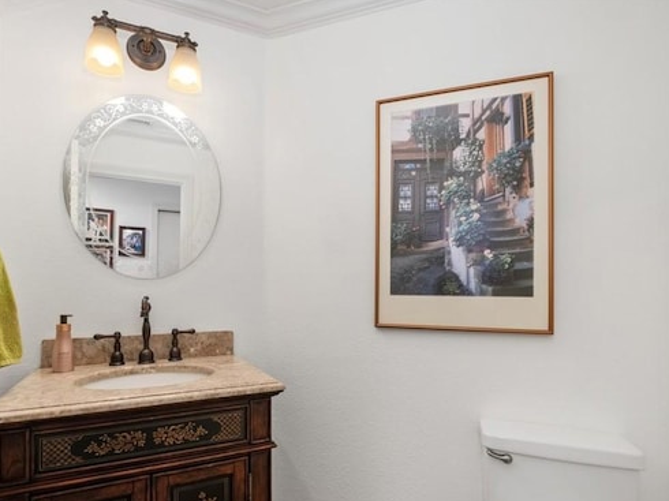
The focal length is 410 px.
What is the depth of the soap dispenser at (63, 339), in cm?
149.5
